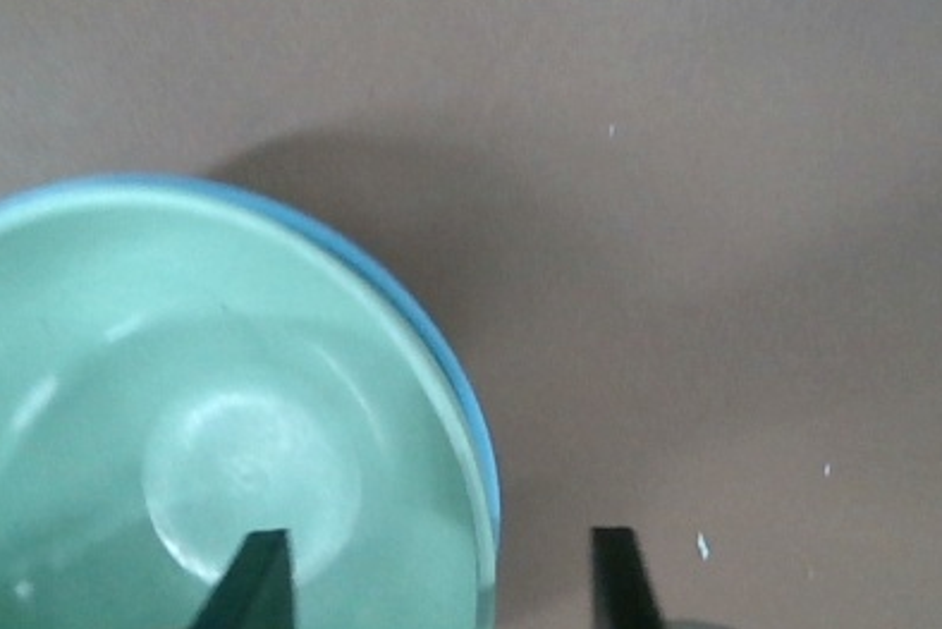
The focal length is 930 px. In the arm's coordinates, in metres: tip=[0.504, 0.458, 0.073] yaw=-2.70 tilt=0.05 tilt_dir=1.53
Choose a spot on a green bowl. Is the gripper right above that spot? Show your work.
Green bowl: pixel (139, 484)
Where the gripper would land: (452, 488)
Error right in the image: about -0.075 m
Error up in the image: about -0.007 m
Image right, in the arm's axes = (cos(yaw), sin(yaw)) = (cos(-2.70), sin(-2.70)) = (-0.904, -0.427)
Image up, in the arm's axes = (-sin(yaw), cos(yaw)) = (0.427, -0.904)
Move = error right * image right + error up * image up = -0.075 * (-0.904, -0.427) + (-0.007) * (0.427, -0.904) = (0.065, 0.038) m
Target = tip + move = (0.504, 0.458) + (0.065, 0.038) = (0.569, 0.496) m
Length of the move = sqrt(0.065^2 + 0.038^2) = 0.075 m
Lined up (within 0.02 m)? 0.075 >= 0.02, so no
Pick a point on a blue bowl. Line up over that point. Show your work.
Blue bowl: pixel (448, 376)
Where the gripper would land: (452, 488)
Error right in the image: about 0.002 m
Error up in the image: about 0.031 m
Image right, in the arm's axes = (cos(yaw), sin(yaw)) = (cos(-2.70), sin(-2.70)) = (-0.904, -0.427)
Image up, in the arm's axes = (-sin(yaw), cos(yaw)) = (0.427, -0.904)
Move = error right * image right + error up * image up = 0.002 * (-0.904, -0.427) + 0.031 * (0.427, -0.904) = (0.011, -0.029) m
Target = tip + move = (0.504, 0.458) + (0.011, -0.029) = (0.515, 0.429) m
Length of the move = sqrt(0.011^2 + (-0.029)^2) = 0.031 m
Lined up before moving (within 0.02 m)? 0.031 >= 0.02, so no
